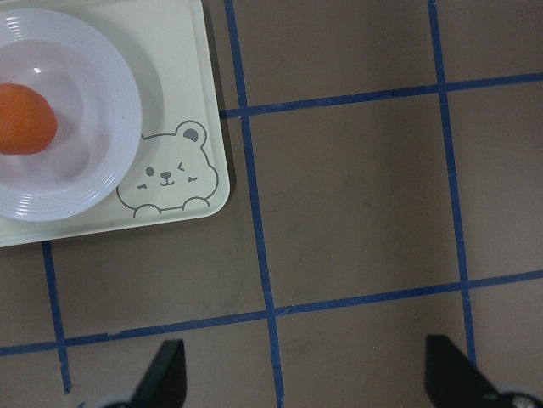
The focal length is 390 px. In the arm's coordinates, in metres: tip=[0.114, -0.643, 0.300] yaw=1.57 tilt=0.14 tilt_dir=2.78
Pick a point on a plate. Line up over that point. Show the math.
Plate: pixel (53, 54)
Going straight down, the gripper lands at: (271, 259)
Offset right in the picture: about -0.235 m
Offset up in the picture: about 0.234 m
Picture right, in the arm's axes = (cos(yaw), sin(yaw)) = (cos(1.57), sin(1.57)) = (0.001, 1.000)
Picture up, in the arm's axes = (-sin(yaw), cos(yaw)) = (-1.000, 0.001)
Move = offset right * picture right + offset up * picture up = -0.235 * (0.001, 1.000) + 0.234 * (-1.000, 0.001) = (-0.234, -0.235) m
New position = tip + move = (0.114, -0.643) + (-0.234, -0.235) = (-0.120, -0.878) m
Length of the move = sqrt((-0.234)^2 + (-0.235)^2) = 0.332 m
Lined up before moving (within 0.02 m)? 0.332 >= 0.02, so no
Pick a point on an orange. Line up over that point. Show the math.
Orange: pixel (29, 125)
Going straight down, the gripper lands at: (271, 259)
Offset right in the picture: about -0.238 m
Offset up in the picture: about 0.147 m
Picture right, in the arm's axes = (cos(yaw), sin(yaw)) = (cos(1.57), sin(1.57)) = (0.001, 1.000)
Picture up, in the arm's axes = (-sin(yaw), cos(yaw)) = (-1.000, 0.001)
Move = offset right * picture right + offset up * picture up = -0.238 * (0.001, 1.000) + 0.147 * (-1.000, 0.001) = (-0.147, -0.238) m
New position = tip + move = (0.114, -0.643) + (-0.147, -0.238) = (-0.033, -0.881) m
Length of the move = sqrt((-0.147)^2 + (-0.238)^2) = 0.280 m
Lined up before moving (within 0.02 m)? 0.280 >= 0.02, so no
